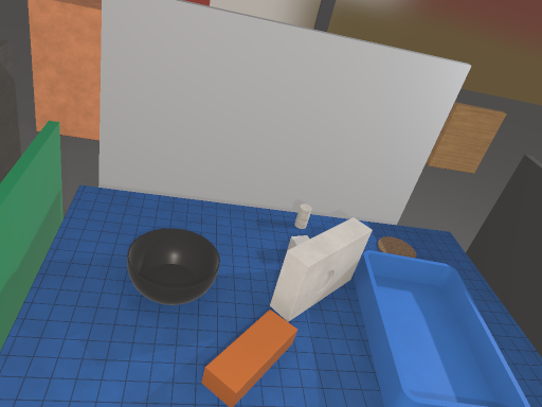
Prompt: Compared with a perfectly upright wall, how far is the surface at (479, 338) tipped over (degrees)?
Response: 0 degrees

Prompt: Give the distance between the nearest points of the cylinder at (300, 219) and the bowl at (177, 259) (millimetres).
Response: 263 millimetres

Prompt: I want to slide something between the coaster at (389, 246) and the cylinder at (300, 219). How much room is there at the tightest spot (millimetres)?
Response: 168 millimetres

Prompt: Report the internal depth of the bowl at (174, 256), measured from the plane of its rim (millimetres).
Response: 60 millimetres

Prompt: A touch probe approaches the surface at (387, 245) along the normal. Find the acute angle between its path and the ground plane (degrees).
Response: 90 degrees

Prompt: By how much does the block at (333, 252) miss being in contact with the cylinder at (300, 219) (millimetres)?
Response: 127 millimetres

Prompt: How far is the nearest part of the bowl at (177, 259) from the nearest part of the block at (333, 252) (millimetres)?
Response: 100 millimetres

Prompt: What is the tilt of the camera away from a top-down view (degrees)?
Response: 58 degrees

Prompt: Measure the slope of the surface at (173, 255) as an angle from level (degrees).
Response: 51 degrees

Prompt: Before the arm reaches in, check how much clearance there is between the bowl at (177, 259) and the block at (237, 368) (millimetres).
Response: 93 millimetres

